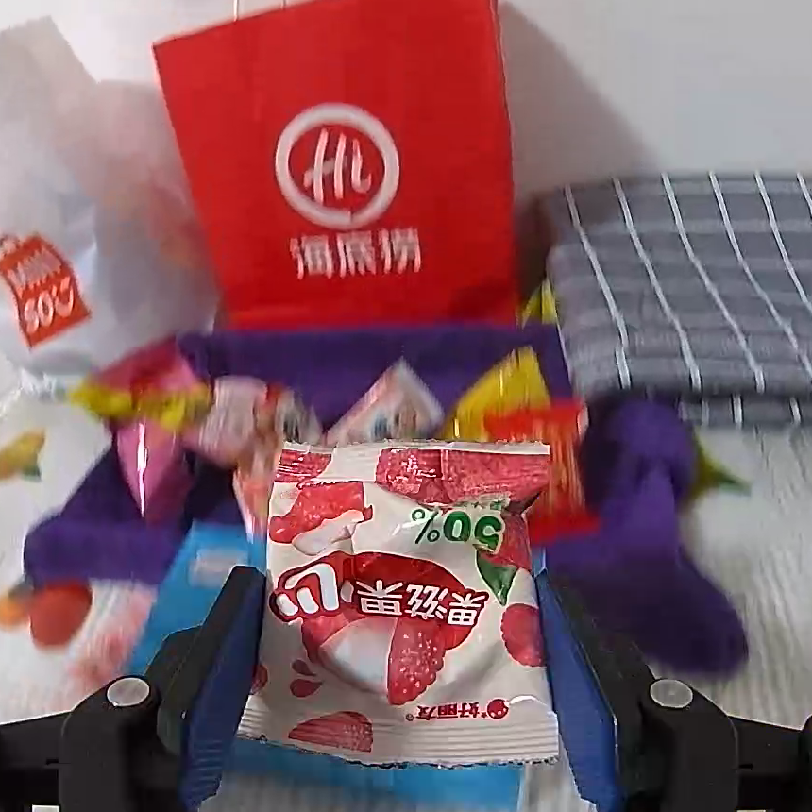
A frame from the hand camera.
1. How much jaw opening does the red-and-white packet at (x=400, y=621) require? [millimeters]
around 51 mm
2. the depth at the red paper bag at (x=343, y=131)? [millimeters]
around 337 mm
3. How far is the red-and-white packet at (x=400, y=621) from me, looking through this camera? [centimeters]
around 10.2 cm
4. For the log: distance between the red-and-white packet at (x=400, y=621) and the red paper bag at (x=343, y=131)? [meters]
around 0.329 m
